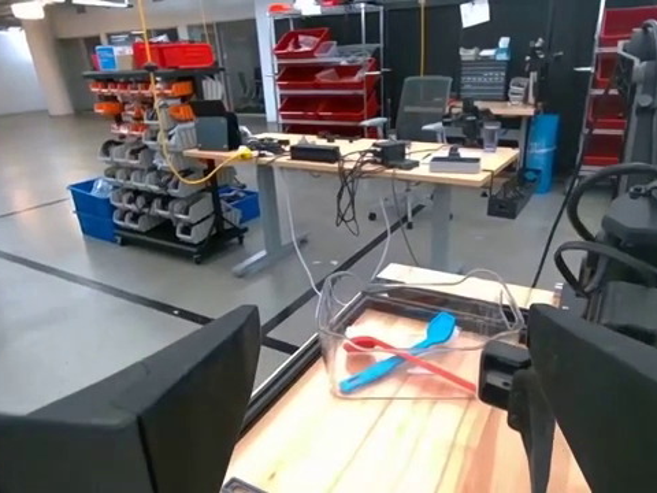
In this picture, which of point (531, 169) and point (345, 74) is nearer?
point (531, 169)

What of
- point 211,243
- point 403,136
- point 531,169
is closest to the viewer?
point 211,243

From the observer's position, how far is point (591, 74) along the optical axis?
143.26 inches

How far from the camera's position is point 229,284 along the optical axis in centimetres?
277.5

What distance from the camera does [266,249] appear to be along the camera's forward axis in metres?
3.06

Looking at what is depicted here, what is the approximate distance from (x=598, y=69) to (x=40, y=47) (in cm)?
693.2

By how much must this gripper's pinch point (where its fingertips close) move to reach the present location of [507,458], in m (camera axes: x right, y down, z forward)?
(0.175, 0.208, 0.353)

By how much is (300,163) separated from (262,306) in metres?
0.83

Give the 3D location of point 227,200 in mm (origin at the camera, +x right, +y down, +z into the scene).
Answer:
(-756, -347, 3421)

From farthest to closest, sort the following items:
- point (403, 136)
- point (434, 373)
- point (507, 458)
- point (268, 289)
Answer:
point (403, 136)
point (268, 289)
point (434, 373)
point (507, 458)

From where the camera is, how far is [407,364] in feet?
1.99

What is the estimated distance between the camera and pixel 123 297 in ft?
8.82

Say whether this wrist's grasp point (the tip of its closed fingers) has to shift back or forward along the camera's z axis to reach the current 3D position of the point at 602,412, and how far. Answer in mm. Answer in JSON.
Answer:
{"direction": "back", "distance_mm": 33}

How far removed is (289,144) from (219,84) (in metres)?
0.65

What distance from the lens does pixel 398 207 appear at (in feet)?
12.22

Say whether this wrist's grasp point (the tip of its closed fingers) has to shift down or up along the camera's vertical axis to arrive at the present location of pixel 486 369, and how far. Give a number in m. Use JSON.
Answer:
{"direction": "down", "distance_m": 0.070}

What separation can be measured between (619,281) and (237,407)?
30.4 centimetres

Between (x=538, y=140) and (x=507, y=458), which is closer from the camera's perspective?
(x=507, y=458)

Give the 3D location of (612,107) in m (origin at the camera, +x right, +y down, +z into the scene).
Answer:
(2.473, -1.211, 3.680)

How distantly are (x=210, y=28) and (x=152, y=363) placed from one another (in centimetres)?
645.9

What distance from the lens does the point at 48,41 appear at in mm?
6364

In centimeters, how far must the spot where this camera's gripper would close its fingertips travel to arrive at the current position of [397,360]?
52.8

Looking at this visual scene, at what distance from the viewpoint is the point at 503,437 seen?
48.7cm

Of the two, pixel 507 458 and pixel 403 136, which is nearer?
pixel 507 458

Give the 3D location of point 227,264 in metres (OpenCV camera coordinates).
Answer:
(-0.670, 0.125, 3.030)

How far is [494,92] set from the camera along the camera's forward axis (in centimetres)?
403.7

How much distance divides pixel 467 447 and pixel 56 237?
12.928 feet
